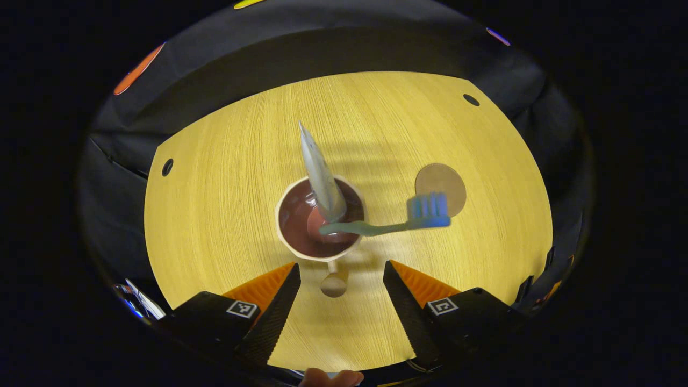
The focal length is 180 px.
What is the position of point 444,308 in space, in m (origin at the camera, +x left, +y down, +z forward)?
(-0.052, 0.063, 0.057)

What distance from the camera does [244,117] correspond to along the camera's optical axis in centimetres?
28.1

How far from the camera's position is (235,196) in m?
0.23

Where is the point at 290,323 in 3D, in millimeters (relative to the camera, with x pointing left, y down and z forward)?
(75, 211, 178)

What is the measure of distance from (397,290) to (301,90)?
1.348ft

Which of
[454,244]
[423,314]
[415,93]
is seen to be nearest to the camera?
[423,314]

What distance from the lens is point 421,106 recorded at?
0.27 meters

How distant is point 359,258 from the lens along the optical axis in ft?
0.67

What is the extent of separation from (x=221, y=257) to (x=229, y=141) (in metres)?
0.24

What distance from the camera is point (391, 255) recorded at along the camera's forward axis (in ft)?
0.66

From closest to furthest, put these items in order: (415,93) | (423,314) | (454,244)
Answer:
(423,314), (454,244), (415,93)

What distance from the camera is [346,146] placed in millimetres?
249

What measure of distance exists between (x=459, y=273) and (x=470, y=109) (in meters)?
0.41

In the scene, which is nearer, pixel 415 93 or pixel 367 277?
pixel 367 277

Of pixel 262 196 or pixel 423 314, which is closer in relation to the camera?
pixel 423 314

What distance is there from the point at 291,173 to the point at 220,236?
0.16 m

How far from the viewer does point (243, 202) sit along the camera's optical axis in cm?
22.7

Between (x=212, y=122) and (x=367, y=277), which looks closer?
(x=367, y=277)

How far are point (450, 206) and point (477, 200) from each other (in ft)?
0.20

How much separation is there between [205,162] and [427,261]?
1.388ft

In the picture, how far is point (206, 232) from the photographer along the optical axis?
0.703 feet

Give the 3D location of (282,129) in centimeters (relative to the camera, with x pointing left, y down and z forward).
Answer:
(10.2, -13.3, 26.3)

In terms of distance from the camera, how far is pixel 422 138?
0.25 meters
